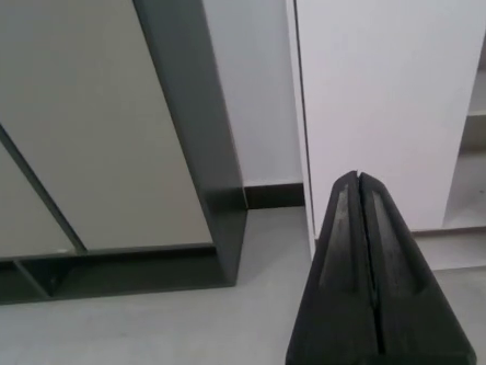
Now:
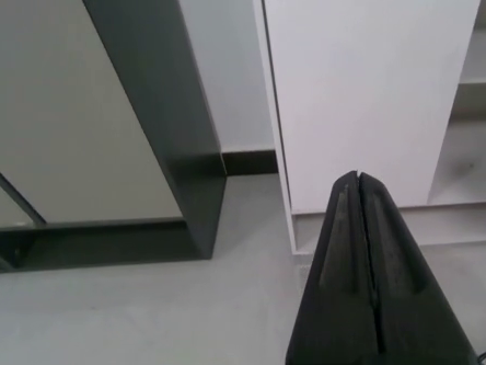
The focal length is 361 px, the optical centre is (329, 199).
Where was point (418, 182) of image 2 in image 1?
[433, 204]
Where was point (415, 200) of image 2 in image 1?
[431, 223]
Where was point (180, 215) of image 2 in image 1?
[210, 241]
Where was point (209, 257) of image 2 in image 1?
[234, 284]
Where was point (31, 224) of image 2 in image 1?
[72, 251]
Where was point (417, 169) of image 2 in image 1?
[432, 194]
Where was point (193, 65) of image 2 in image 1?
[223, 106]
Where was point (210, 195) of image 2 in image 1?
[235, 225]
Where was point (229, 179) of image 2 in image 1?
[250, 212]
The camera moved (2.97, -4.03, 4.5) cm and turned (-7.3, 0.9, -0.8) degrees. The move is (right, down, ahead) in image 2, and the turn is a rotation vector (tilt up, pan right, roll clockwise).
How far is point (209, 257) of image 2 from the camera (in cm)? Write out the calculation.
Same point in image 1: (234, 284)
Lens distortion: small
Without the rotation = (234, 284) rotated by (7.3, -0.9, 0.8) degrees = (229, 236)
Disparity in y = 236 - 257 = -21 px
Pixels from centre = 236 - 199 = 37 px
Depth = (focal length · move down - pixels from centre · move ahead) / disparity = (361 · (-4.03) - 37 · 4.5) / (-21) = (-1454.83 - 166.5) / (-21) = -1621.33 / (-21) = 77.2 cm
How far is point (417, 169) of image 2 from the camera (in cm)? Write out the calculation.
Same point in image 1: (432, 194)
Lens distortion: small
Without the rotation = (432, 194) rotated by (7.3, -0.9, 0.8) degrees = (427, 149)
Disparity in y = 149 - 169 = -20 px
Pixels from centre = 149 - 199 = -50 px
Depth = (focal length · move down - pixels from centre · move ahead) / disparity = (361 · (-4.03) - (-50) · 4.5) / (-20) = (-1454.83 - (-225)) / (-20) = -1229.83 / (-20) = 61.5 cm
